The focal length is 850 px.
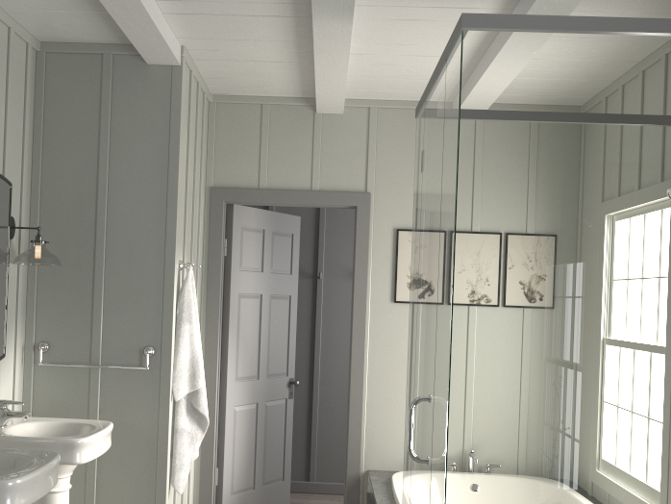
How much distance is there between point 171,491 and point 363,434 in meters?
1.35

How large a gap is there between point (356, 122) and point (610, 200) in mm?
3058

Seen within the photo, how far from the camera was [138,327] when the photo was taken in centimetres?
429

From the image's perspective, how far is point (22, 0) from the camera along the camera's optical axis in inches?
147

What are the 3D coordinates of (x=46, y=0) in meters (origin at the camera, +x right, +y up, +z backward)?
(-1.26, 1.10, -3.72)

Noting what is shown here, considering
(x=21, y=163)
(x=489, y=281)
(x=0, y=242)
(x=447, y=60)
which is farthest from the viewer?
(x=21, y=163)

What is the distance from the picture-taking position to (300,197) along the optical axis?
5.34 meters

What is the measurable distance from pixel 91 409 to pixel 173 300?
70cm

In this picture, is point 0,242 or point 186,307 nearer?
point 0,242

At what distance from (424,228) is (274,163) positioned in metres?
2.31

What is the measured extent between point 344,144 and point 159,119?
1414 mm

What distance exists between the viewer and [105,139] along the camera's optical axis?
4.32 meters

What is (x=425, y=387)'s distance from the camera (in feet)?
9.79

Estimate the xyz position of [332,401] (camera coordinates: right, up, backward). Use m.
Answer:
(-0.03, -1.17, -6.59)

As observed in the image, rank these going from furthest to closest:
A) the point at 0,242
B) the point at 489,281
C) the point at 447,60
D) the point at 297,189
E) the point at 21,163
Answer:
the point at 297,189, the point at 21,163, the point at 0,242, the point at 447,60, the point at 489,281

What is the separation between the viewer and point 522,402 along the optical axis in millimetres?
2446

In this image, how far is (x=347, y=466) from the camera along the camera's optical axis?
5.25 metres

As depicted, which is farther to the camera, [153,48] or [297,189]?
[297,189]

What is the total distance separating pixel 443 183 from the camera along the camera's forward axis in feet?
9.01

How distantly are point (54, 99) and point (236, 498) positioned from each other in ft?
8.96

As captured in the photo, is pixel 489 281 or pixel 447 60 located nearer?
pixel 489 281

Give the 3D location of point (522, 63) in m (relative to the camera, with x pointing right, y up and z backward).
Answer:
(0.54, 0.54, -2.50)

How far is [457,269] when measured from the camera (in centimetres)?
246
